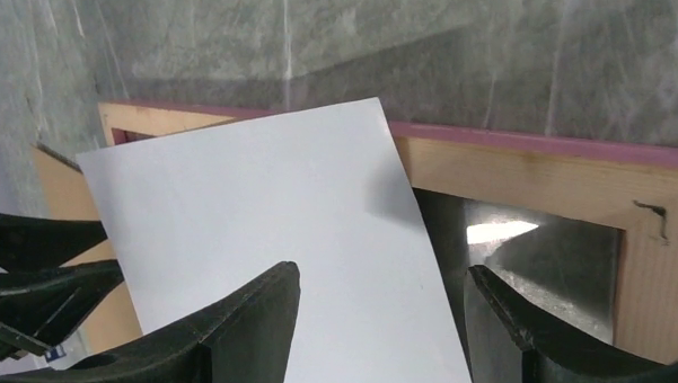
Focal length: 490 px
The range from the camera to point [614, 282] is 12.2 cm.
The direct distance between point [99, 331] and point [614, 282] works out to 62.3 cm.
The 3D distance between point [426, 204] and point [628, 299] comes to 7.7 cm.
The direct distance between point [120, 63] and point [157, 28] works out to 6.8 cm.
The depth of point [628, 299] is 10.1 cm.
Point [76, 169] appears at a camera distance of 48.7 cm.
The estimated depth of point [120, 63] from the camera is 34.0 cm.
